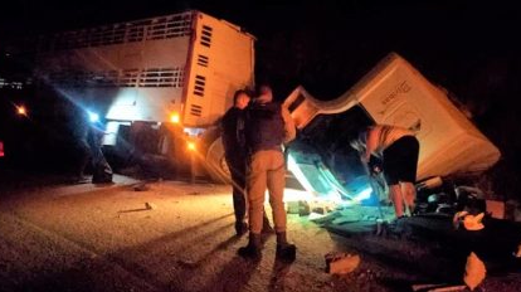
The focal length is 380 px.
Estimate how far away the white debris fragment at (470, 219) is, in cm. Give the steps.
Edges: (453, 219), (483, 222)
Actual size ≈ 37.5 cm
Size in pixels = sqrt((483 - 453)^2 + (222 - 219)^2) = 30 px
Distance = focal length * actual size / size in pixels = 380 * 37.5 / 30 = 475.0 cm
